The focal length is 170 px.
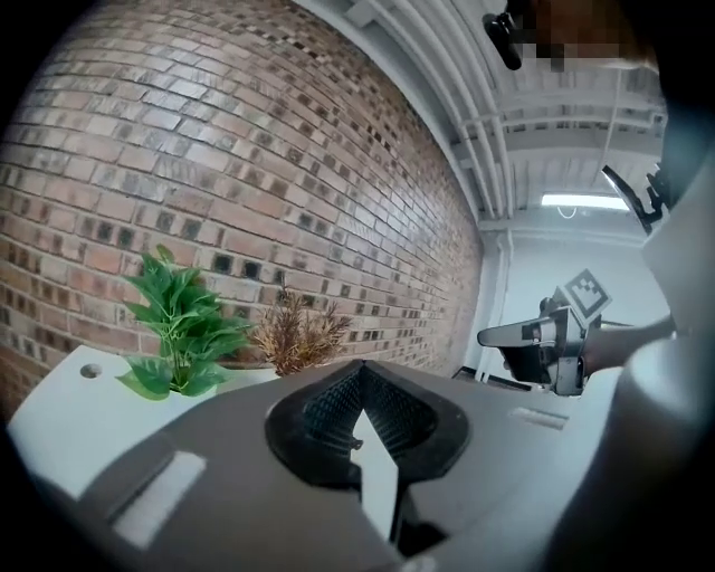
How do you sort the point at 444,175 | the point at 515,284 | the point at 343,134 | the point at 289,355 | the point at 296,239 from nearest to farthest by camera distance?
the point at 289,355 < the point at 296,239 < the point at 343,134 < the point at 444,175 < the point at 515,284

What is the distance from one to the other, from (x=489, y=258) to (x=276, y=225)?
3.49 m

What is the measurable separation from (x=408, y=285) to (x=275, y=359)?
78.4 cm

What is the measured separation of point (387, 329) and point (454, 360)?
1804mm

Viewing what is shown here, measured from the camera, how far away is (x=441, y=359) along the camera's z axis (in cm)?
157.3

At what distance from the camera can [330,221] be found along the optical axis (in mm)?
543

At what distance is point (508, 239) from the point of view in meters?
2.14

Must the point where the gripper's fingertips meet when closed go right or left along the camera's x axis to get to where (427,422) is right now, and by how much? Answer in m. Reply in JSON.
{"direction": "right", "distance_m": 0.020}

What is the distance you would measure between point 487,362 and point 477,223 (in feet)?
7.17

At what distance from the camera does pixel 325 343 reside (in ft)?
1.03

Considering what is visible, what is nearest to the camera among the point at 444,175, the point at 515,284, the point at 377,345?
the point at 377,345

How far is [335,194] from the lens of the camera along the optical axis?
541 mm

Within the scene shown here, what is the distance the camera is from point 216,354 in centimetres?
23.1

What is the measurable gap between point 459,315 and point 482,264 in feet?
5.15

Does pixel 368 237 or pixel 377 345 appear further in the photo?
pixel 377 345

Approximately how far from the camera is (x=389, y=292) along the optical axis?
0.81 meters

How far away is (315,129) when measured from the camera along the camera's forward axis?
17.42 inches

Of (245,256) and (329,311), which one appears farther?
(329,311)

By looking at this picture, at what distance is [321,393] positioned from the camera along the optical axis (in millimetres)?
68

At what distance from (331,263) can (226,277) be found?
32.2 centimetres

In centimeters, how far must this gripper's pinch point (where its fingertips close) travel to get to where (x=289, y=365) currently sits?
25.4

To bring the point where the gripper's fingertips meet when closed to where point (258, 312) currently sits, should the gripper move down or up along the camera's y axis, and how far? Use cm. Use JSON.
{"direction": "down", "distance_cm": 2.8}

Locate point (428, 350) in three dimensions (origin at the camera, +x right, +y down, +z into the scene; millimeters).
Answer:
(563, 549, 1262)

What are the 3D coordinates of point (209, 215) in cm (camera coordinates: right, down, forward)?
(-35.9, -16.3, 30.9)

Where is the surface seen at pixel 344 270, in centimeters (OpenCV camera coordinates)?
(-5.3, -4.4, 61.2)

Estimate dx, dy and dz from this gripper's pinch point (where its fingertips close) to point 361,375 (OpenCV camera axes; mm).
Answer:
(-7, 6, -10)

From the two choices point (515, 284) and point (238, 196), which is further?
point (515, 284)
